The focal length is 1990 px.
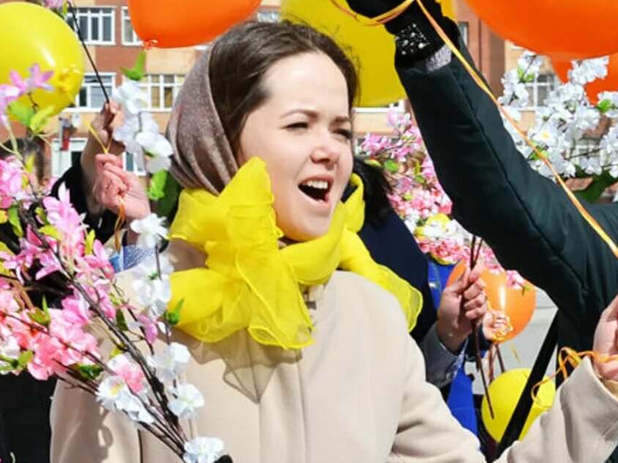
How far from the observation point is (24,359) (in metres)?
2.78

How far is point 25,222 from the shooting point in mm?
2787

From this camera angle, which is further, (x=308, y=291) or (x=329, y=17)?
(x=329, y=17)

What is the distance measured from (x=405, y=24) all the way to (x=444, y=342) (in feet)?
9.23

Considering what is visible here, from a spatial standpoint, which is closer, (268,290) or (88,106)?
(268,290)

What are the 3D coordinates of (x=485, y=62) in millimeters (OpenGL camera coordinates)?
(5554, 5299, -62350)

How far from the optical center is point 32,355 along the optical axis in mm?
2789

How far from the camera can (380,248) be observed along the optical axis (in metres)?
6.01

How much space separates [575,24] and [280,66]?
118 centimetres

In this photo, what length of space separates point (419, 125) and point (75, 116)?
101 cm

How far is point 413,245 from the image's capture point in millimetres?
6161

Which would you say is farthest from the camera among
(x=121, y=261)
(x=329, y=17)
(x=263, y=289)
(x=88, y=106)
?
(x=88, y=106)

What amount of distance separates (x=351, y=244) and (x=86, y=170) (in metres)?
1.17

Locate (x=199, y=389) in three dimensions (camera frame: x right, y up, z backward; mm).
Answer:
(-164, -235, -2953)

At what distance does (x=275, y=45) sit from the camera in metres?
3.13

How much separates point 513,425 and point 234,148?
1.00 meters

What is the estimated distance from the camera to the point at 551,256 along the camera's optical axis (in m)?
3.55

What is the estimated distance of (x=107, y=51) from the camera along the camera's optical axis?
223 feet

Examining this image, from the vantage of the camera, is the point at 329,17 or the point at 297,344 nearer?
the point at 297,344

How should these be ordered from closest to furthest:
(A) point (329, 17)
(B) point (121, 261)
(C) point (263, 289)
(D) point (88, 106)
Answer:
(C) point (263, 289) < (B) point (121, 261) < (A) point (329, 17) < (D) point (88, 106)

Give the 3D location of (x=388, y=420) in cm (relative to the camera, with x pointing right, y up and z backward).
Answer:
(12, -30, -311)

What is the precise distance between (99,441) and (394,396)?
503 millimetres

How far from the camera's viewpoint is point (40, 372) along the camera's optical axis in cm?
275
